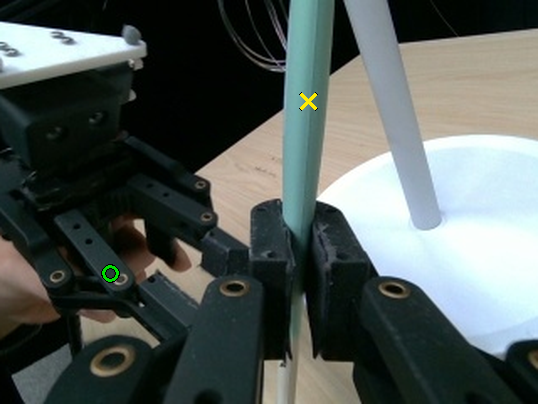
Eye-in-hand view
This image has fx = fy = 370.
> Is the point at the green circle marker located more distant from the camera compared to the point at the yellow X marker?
Yes.
